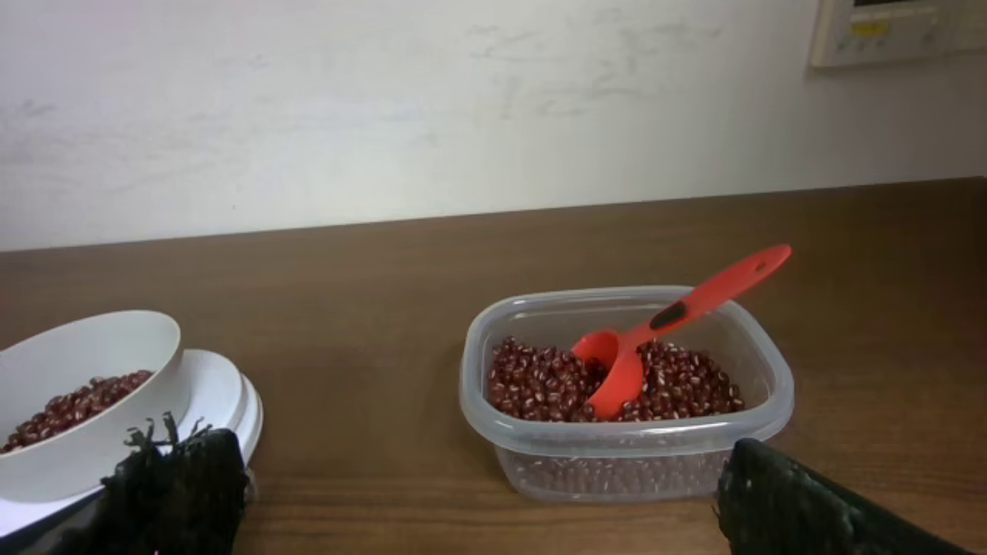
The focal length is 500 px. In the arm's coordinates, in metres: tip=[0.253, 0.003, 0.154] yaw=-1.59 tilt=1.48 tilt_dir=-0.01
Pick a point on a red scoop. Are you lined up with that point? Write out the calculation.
Red scoop: pixel (677, 322)
Going straight down, the gripper lands: below the image
Error right in the image: about 0.086 m
Error up in the image: about 0.142 m
Image right, in the arm's axes = (cos(yaw), sin(yaw)) = (cos(-1.59), sin(-1.59)) = (-0.019, -1.000)
Image up, in the arm's axes = (-sin(yaw), cos(yaw)) = (1.000, -0.019)
Move = error right * image right + error up * image up = 0.086 * (-0.019, -1.000) + 0.142 * (1.000, -0.019) = (0.140, -0.089) m
Target = tip + move = (0.253, 0.003) + (0.140, -0.089) = (0.393, -0.086) m
Length of the move = sqrt(0.140^2 + (-0.089)^2) = 0.166 m
Lined up (within 0.02 m)? 0.166 >= 0.02, so no
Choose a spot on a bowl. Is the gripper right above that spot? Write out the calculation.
Bowl: pixel (94, 353)
Going straight down, the gripper lands: below the image
Error right in the image: about -0.269 m
Error up in the image: about 0.188 m
Image right, in the arm's axes = (cos(yaw), sin(yaw)) = (cos(-1.59), sin(-1.59)) = (-0.019, -1.000)
Image up, in the arm's axes = (-sin(yaw), cos(yaw)) = (1.000, -0.019)
Move = error right * image right + error up * image up = -0.269 * (-0.019, -1.000) + 0.188 * (1.000, -0.019) = (0.193, 0.265) m
Target = tip + move = (0.253, 0.003) + (0.193, 0.265) = (0.446, 0.268) m
Length of the move = sqrt(0.193^2 + 0.265^2) = 0.328 m
Lined up (within 0.02 m)? 0.328 >= 0.02, so no
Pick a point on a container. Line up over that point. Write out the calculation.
Container: pixel (626, 435)
Going straight down, the gripper lands: below the image
Error right in the image: about 0.050 m
Error up in the image: about 0.090 m
Image right, in the arm's axes = (cos(yaw), sin(yaw)) = (cos(-1.59), sin(-1.59)) = (-0.019, -1.000)
Image up, in the arm's axes = (-sin(yaw), cos(yaw)) = (1.000, -0.019)
Move = error right * image right + error up * image up = 0.050 * (-0.019, -1.000) + 0.090 * (1.000, -0.019) = (0.089, -0.052) m
Target = tip + move = (0.253, 0.003) + (0.089, -0.052) = (0.342, -0.049) m
Length of the move = sqrt(0.089^2 + (-0.052)^2) = 0.103 m
Lined up before the move (within 0.02 m)? 0.103 >= 0.02, so no
